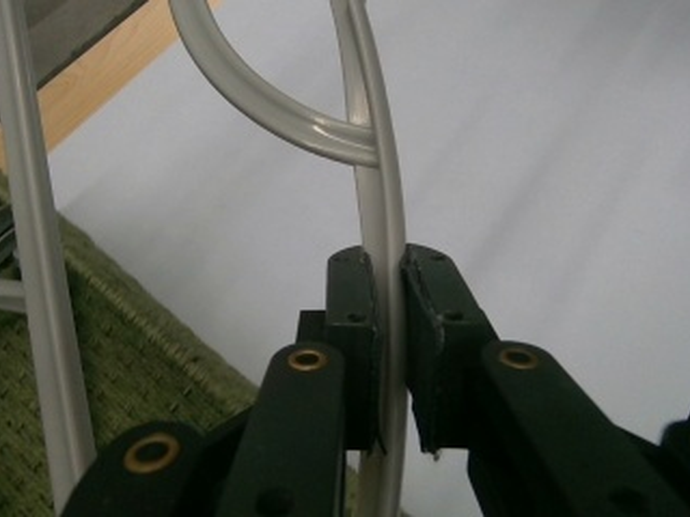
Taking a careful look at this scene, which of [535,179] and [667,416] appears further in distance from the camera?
[535,179]

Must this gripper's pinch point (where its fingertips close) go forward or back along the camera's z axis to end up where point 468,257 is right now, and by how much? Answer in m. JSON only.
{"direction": "forward", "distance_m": 0.214}

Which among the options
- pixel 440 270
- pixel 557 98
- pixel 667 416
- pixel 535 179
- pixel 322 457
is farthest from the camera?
pixel 557 98

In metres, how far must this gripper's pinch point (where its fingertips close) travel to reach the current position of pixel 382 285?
0.016

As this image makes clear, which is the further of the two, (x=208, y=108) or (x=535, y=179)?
(x=208, y=108)

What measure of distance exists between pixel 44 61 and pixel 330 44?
1273 millimetres

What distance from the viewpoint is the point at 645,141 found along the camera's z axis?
14.16 inches

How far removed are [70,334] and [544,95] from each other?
15.47 inches

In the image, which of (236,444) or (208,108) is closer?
(236,444)

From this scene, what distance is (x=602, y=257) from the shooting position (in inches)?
12.64

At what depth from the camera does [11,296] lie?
0.991 ft

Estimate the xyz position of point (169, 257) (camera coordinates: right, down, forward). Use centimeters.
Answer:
(-12.9, -0.1, 33.9)

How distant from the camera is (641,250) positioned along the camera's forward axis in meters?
0.321

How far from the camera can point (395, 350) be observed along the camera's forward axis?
94 mm

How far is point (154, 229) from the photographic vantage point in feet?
1.149

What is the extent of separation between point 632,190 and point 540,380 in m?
0.336

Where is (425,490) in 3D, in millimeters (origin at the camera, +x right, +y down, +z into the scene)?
(46, 133, 267)

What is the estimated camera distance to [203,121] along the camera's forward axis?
1.288 ft

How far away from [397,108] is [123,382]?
291 millimetres

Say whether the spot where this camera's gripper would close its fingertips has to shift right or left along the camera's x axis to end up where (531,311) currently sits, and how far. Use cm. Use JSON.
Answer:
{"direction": "right", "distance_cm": 11.4}

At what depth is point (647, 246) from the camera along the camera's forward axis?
1.058ft

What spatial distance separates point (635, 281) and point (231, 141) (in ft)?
1.035

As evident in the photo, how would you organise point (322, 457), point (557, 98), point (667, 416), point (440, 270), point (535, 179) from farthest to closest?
point (557, 98)
point (535, 179)
point (667, 416)
point (440, 270)
point (322, 457)

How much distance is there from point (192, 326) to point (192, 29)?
0.811ft

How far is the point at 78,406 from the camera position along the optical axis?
0.306 feet

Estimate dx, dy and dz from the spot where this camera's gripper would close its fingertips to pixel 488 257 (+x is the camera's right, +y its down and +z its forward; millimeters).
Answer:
(91, -7, 213)

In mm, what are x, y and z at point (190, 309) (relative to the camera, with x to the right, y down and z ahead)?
(-107, 35, 322)
